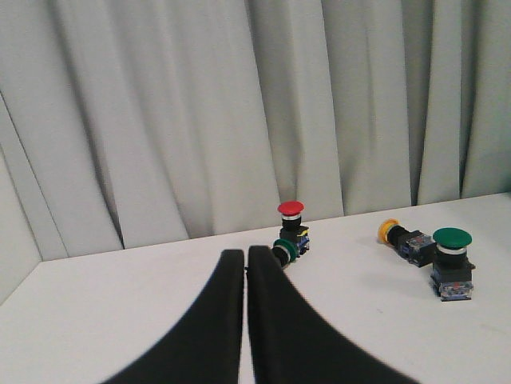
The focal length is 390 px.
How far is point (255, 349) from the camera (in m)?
0.088
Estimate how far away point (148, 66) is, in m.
0.593
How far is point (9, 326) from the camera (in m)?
0.514
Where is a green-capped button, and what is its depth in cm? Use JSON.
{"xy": [449, 238], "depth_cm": 42.4}
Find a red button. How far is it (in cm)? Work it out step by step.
Location: (290, 208)
Endpoints: (278, 208), (303, 208)
Apparent span = 303 - 278 = 25 px
True span: about 3.7 cm
Distance = focal length * true span / apparent span = 390 * 3.7 / 25 = 57.7 cm
